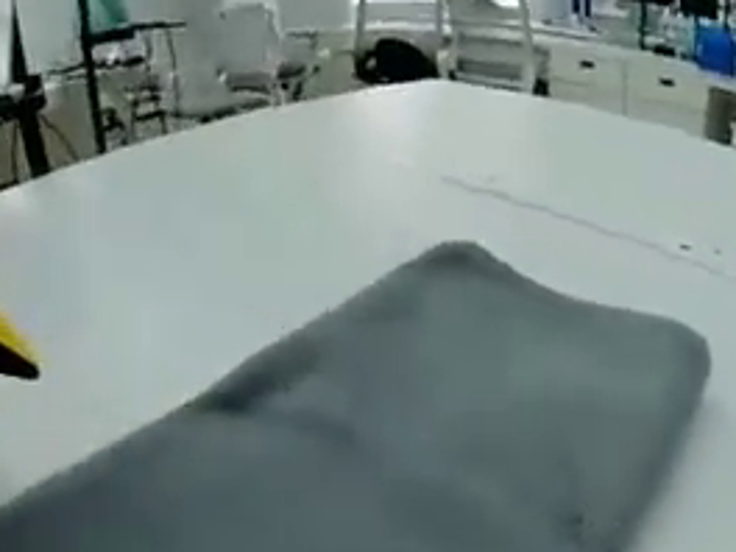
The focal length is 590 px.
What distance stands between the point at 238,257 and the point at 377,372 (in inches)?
7.21

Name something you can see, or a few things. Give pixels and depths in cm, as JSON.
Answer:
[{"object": "towel", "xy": [369, 489], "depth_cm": 21.4}]

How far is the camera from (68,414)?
0.267 metres

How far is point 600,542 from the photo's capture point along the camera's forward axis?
0.196 m

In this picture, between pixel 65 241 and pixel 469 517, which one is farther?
pixel 65 241

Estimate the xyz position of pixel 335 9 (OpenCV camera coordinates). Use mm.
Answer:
(-216, -2224, 4562)

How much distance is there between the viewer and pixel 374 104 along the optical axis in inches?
37.32

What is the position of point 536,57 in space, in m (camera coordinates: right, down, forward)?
(0.854, -1.137, 2.796)

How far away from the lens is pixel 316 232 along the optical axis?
46.0 cm

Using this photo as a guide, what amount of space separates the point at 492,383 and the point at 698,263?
0.894 feet

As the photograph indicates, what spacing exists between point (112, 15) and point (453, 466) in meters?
1.973

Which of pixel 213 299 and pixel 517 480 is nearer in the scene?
pixel 517 480

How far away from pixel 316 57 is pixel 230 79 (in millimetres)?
573

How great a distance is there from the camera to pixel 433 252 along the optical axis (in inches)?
14.39

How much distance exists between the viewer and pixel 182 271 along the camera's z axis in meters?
0.405

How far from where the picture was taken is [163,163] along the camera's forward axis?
27.02 inches

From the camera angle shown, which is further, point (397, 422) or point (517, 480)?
point (397, 422)

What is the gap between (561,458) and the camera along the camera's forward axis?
23.0 cm
